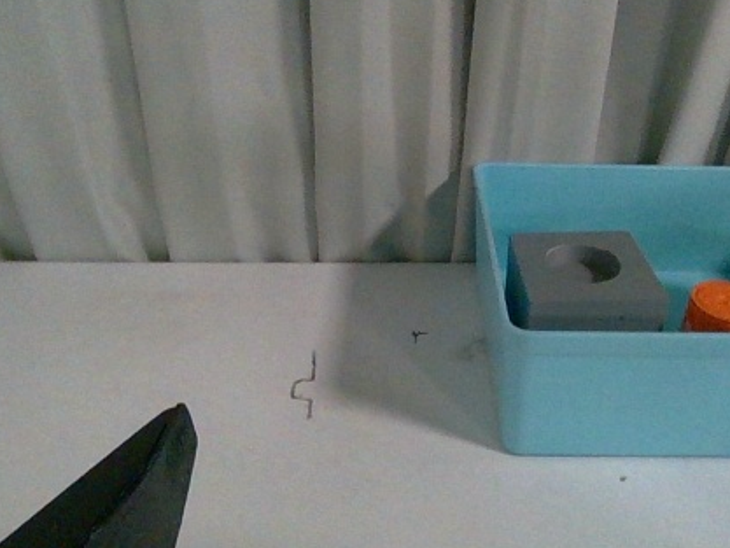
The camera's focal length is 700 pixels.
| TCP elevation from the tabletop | 10.4 in. |
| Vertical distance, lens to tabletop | 13.3 in. |
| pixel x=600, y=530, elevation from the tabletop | 0.0 in. |
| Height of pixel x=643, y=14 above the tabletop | 8.7 in. |
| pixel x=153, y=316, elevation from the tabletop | 0.0 in. |
